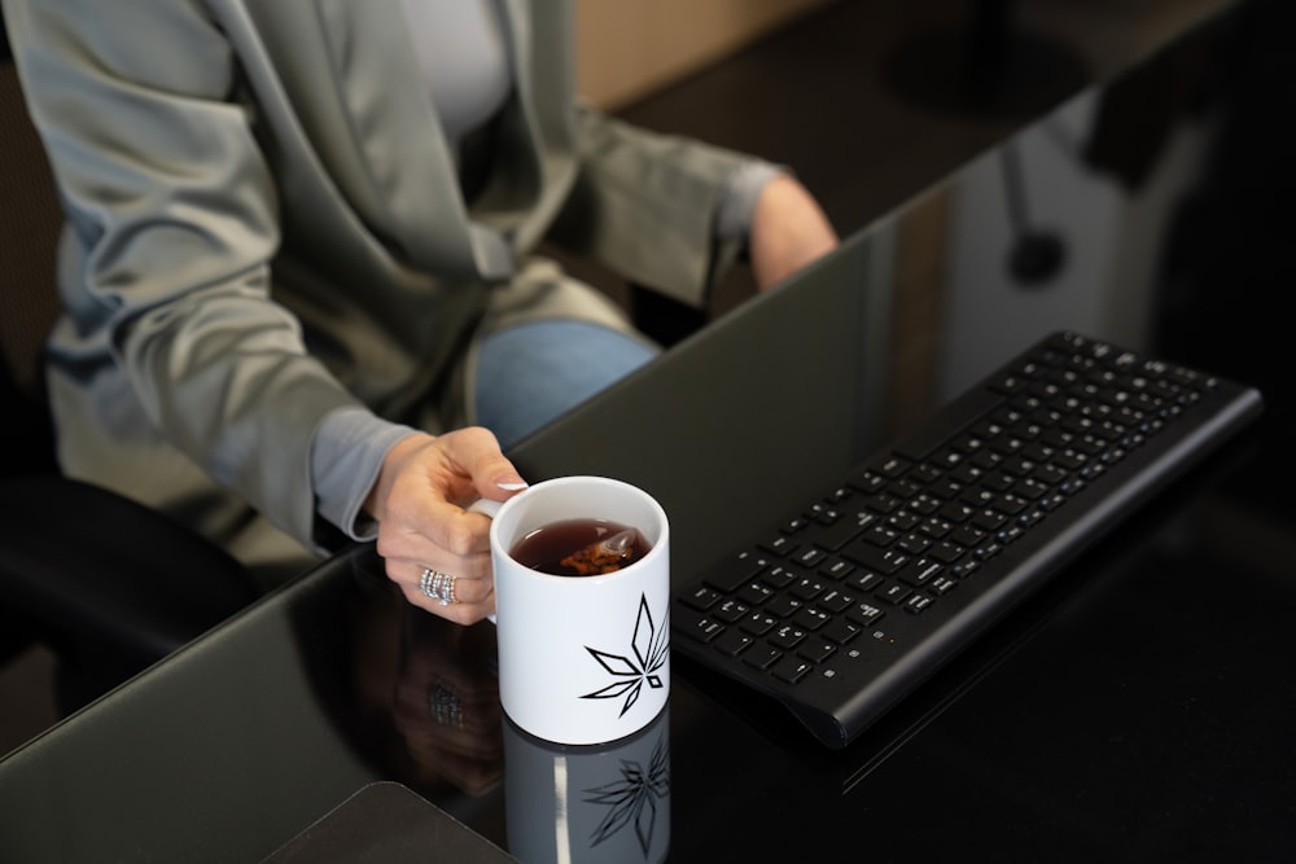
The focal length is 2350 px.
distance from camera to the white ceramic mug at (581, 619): 41.8 inches
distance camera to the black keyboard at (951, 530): 47.9 inches
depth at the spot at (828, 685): 43.9 inches
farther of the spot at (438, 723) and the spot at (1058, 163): the spot at (1058, 163)
